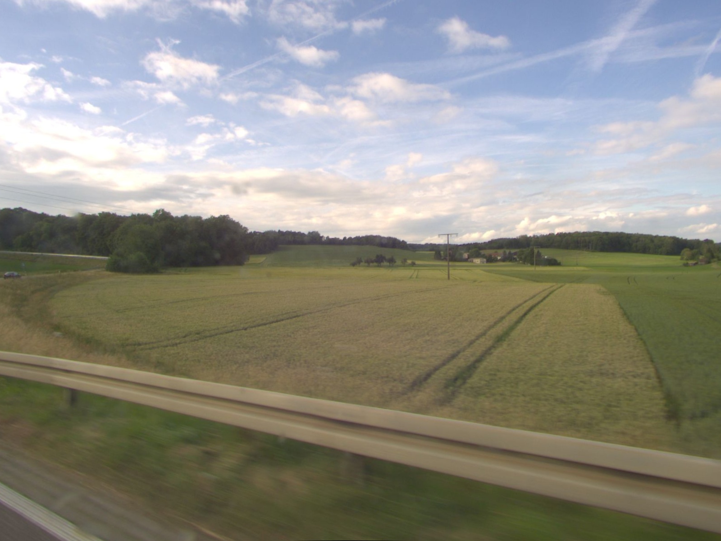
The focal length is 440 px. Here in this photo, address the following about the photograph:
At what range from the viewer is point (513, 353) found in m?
29.3

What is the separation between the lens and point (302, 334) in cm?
3640

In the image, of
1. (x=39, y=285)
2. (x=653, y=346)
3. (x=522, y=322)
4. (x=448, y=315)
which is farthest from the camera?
(x=39, y=285)

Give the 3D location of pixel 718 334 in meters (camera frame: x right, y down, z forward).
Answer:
(26.78, 4.63, 33.93)

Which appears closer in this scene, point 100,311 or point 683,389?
point 683,389

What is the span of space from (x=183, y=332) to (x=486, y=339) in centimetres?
2436

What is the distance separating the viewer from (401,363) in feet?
87.4

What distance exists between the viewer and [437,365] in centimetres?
2689

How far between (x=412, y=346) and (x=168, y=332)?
20.1m

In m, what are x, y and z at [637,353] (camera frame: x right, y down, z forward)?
(18.64, 5.35, 30.29)

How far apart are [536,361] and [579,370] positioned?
275cm

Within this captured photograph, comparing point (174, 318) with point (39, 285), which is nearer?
point (174, 318)

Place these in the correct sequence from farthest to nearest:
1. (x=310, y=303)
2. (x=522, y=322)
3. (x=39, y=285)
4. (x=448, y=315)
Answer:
(x=39, y=285), (x=310, y=303), (x=448, y=315), (x=522, y=322)

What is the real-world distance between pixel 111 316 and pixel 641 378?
1841 inches

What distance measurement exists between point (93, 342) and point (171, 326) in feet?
21.4

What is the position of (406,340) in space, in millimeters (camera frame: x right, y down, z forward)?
(3592, 5233, 34748)

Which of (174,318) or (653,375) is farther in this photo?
(174,318)

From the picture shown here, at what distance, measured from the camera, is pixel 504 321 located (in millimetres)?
43164

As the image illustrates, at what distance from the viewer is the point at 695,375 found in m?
23.4

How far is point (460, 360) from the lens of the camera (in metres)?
27.6

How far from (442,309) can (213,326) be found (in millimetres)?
25503

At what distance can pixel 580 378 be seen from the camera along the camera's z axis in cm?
2306

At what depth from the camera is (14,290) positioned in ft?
205
